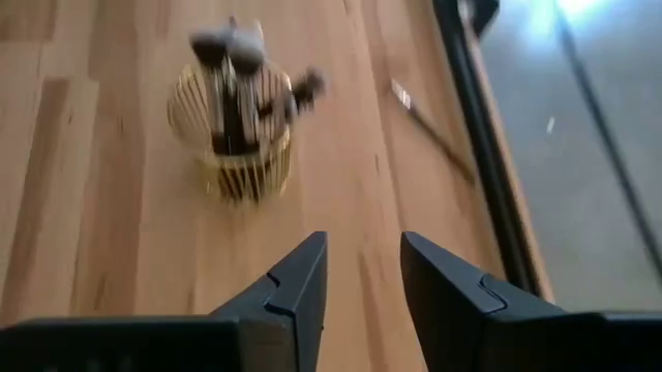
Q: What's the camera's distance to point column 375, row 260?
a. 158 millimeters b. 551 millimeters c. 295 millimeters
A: c
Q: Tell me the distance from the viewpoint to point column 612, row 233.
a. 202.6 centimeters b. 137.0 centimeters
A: b
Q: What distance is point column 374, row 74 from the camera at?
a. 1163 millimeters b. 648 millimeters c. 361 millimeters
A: c
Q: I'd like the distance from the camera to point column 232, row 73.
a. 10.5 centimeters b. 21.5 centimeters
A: b
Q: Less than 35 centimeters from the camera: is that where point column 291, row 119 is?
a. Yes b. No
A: a
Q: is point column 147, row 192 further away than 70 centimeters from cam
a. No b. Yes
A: a
